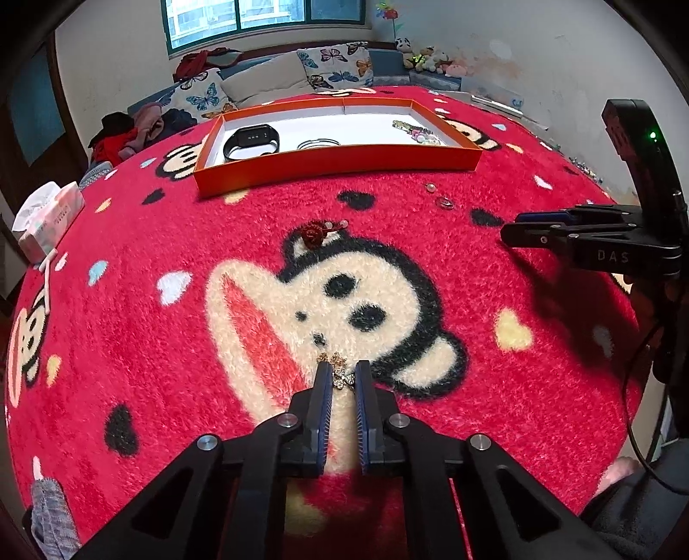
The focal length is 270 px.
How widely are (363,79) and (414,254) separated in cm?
211.4

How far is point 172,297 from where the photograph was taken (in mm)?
152

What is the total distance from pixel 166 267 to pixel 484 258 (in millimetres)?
237

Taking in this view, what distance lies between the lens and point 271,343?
136mm

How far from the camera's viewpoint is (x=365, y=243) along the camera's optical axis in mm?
177

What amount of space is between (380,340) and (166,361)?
12.6 cm

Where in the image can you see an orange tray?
(336,163)

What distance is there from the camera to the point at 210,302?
15.1cm

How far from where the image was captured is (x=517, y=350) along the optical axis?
13.4 cm

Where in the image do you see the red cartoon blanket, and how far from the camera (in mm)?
(431, 206), 211 mm

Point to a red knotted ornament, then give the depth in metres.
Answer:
[317, 230], 0.172 metres

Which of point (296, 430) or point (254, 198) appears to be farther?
point (254, 198)

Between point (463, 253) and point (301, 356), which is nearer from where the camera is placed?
point (301, 356)

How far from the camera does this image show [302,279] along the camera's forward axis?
16.0 centimetres

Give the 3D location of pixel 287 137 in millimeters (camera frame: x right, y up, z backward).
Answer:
(-72, 201, -280)

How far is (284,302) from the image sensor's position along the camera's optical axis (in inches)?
5.95

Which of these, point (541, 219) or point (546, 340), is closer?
point (546, 340)

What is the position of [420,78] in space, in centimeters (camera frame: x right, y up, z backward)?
(63.8, 186.9, -158.9)

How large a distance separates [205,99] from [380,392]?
1.832m

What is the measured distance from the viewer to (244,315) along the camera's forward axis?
0.479ft
